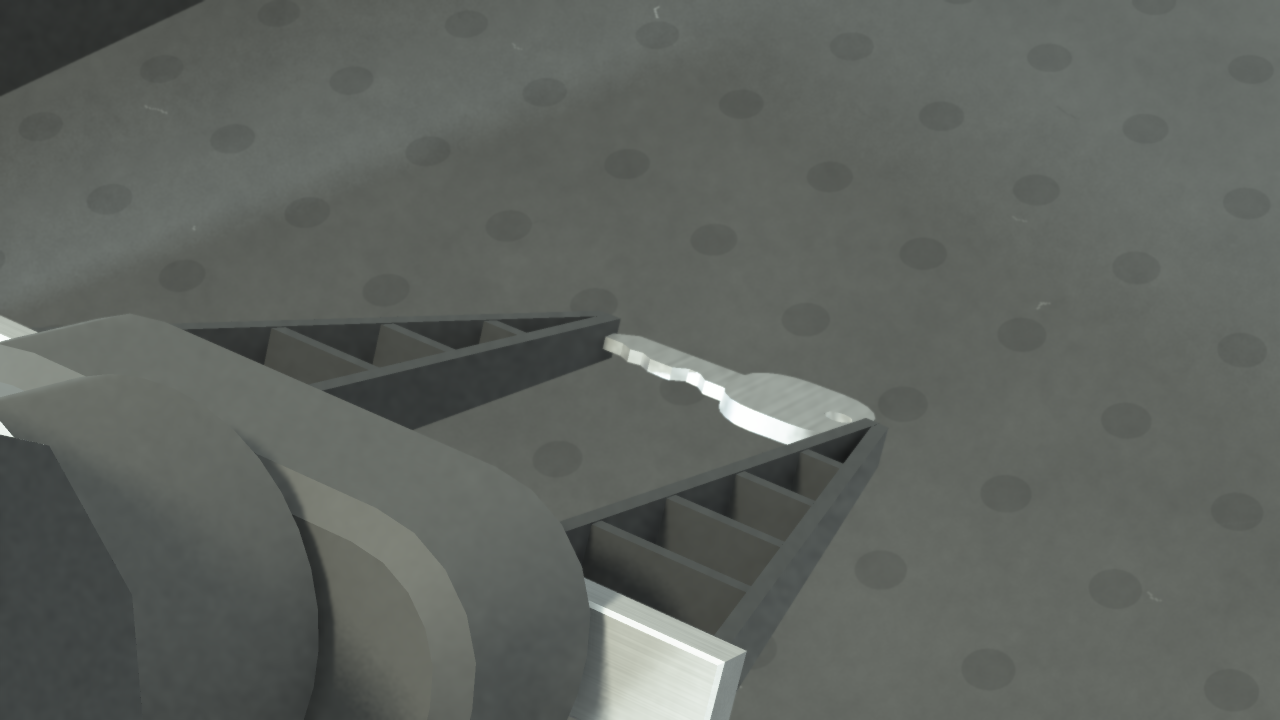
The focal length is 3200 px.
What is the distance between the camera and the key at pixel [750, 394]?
453mm
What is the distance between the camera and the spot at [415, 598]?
329mm
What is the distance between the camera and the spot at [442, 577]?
330mm
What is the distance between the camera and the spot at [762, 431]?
446mm
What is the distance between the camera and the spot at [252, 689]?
323mm
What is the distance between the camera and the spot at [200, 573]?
317mm
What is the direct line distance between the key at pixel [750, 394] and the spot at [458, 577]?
127mm
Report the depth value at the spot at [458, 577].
331mm
